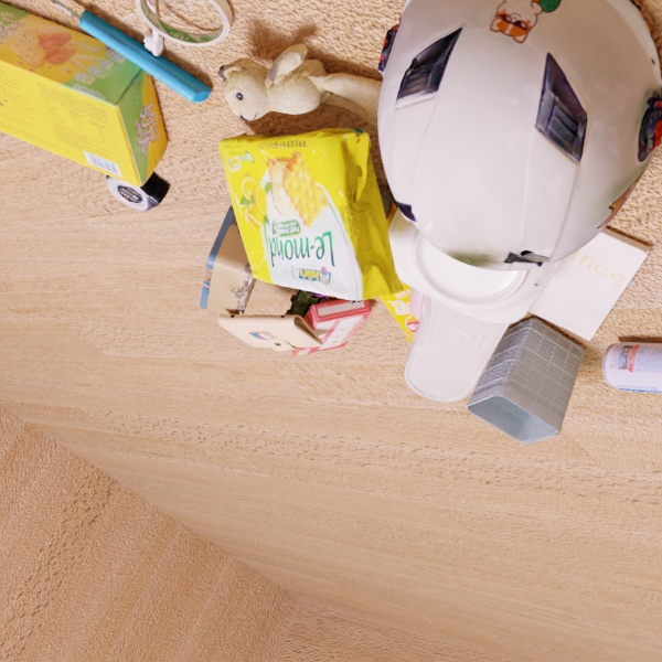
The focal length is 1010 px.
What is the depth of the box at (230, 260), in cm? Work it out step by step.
Opposite edges: (231, 206), (211, 310)
Physical span ≈ 13.2 cm
Span in the image = √((231 - 211)² + (310 - 206)²) = 106 px
Depth = focal length × physical span / span in the image = 1010 × 13.2 / 106 = 125.8 cm
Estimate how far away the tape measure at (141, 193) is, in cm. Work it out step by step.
Opposite edges: (108, 189), (169, 184)
Physical span ≈ 7.6 cm
Span in the image = √((169 - 108)² + (189 - 184)²) = 61 px
Depth = focal length × physical span / span in the image = 1010 × 7.6 / 61 = 125.8 cm
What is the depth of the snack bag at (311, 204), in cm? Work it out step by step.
Opposite edges: (309, 132), (347, 300)
Physical span ≈ 16.7 cm
Span in the image = √((347 - 309)² + (300 - 132)²) = 172 px
Depth = focal length × physical span / span in the image = 1010 × 16.7 / 172 = 98.1 cm
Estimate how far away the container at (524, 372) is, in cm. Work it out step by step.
Opposite edges: (560, 331), (504, 433)
Physical span ≈ 13.3 cm
Span in the image = √((560 - 504)² + (433 - 331)²) = 116 px
Depth = focal length × physical span / span in the image = 1010 × 13.3 / 116 = 115.8 cm
